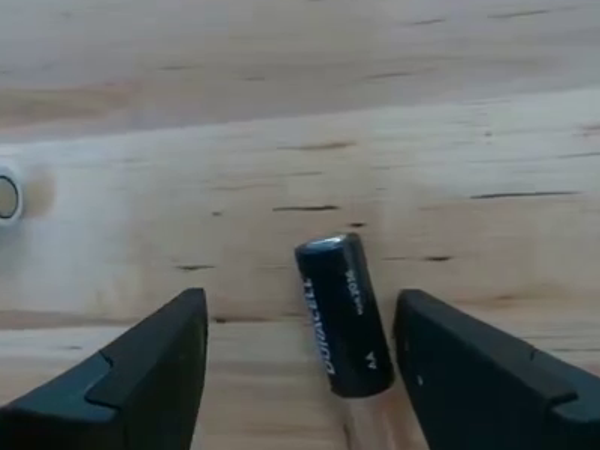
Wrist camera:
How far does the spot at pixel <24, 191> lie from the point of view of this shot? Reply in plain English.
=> 0.112 meters from the camera.
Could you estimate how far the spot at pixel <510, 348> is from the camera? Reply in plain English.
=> 0.078 meters or so.
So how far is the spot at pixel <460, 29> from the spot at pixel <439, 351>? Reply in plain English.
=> Around 0.063 meters, point to point.
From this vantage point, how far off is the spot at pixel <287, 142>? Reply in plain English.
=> The camera is 0.106 meters from the spot at pixel <287, 142>.
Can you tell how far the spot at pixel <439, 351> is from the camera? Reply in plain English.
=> Around 0.087 meters.
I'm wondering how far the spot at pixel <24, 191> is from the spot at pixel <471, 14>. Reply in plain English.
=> They're about 0.107 meters apart.
